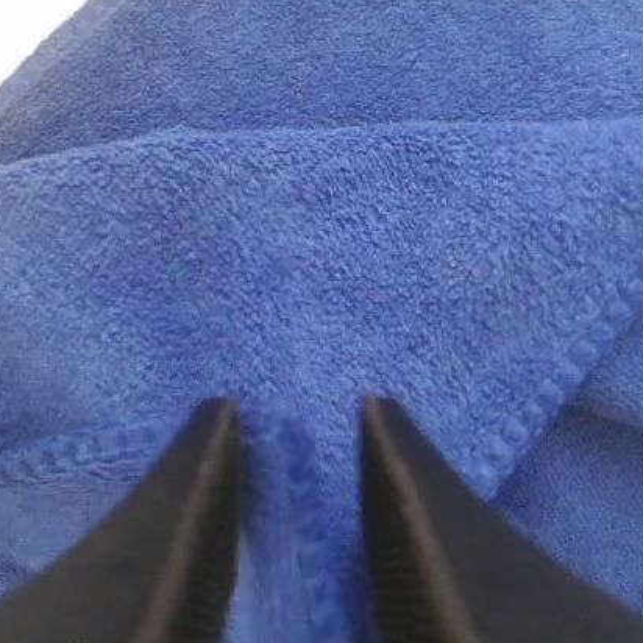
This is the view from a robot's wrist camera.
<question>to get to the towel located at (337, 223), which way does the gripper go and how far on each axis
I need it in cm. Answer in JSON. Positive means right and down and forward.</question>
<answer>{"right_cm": 0.7, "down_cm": -2.8, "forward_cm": 3.1}</answer>
